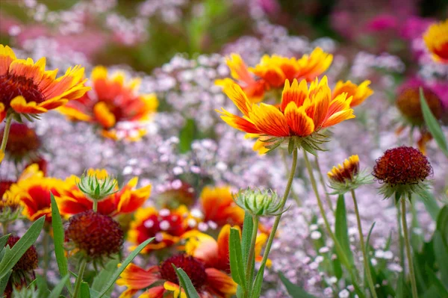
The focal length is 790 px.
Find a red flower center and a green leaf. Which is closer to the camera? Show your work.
Red flower center: pixel (186, 267), depth ≈ 41.3 cm
Green leaf: pixel (59, 241), depth ≈ 35.3 cm
Compare the depths: 35.3 < 41.3
Closer: green leaf
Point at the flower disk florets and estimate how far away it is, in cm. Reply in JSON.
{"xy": [402, 170], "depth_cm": 38.8}
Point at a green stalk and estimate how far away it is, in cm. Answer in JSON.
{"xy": [279, 215], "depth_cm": 35.1}
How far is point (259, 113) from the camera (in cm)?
35.2
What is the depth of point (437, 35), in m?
0.556
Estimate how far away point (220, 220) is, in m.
0.508
